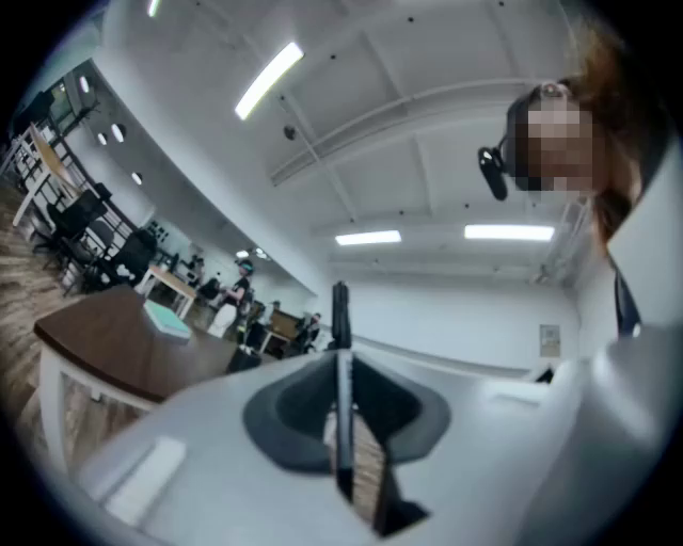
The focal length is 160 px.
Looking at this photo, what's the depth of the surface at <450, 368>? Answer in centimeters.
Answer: 228.1 cm from the camera.
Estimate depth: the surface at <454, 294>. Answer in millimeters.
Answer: About 2832 mm from the camera.
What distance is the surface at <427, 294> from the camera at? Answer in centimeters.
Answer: 312.7 cm from the camera.
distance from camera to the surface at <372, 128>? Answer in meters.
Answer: Close to 1.687 m.
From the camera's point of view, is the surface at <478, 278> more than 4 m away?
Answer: Nope.
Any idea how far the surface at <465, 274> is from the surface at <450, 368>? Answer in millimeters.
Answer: Somewhere around 1841 mm.
